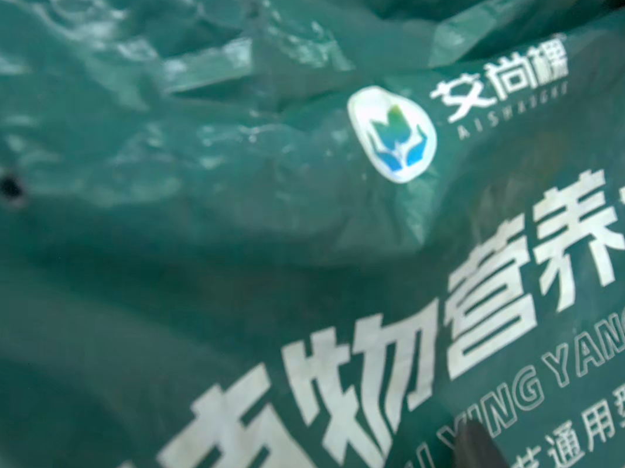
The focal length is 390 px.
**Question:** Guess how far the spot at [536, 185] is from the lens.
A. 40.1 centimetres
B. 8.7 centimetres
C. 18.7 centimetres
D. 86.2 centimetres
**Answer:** B

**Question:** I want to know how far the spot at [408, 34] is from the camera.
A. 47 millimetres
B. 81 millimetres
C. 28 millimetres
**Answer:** B

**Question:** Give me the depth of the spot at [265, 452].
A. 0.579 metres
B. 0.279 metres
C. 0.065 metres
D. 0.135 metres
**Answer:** C

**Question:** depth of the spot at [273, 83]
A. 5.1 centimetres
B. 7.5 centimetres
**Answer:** B

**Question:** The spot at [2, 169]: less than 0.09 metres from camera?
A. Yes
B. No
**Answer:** A

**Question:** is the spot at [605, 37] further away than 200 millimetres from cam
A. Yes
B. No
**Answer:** B

